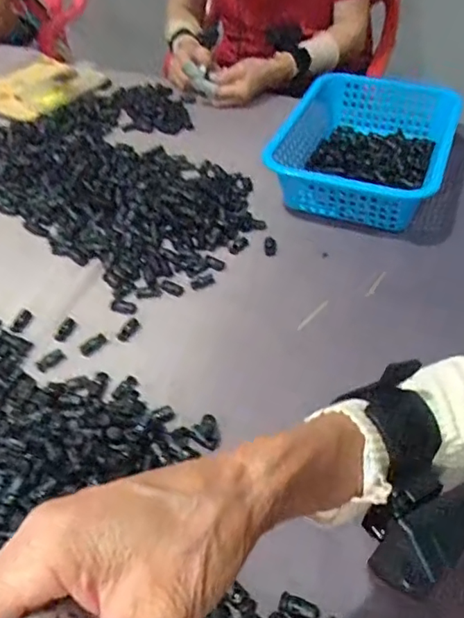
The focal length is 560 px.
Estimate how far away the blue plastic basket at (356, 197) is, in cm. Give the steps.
Opposite edges: (264, 146), (441, 186)
Real span ≈ 25.5 cm
Apparent span = √((441 - 264)² + (186 - 146)²) = 181 px
Distance = focal length · real span / apparent span = 560 · 25.5 / 181 = 78.9 cm
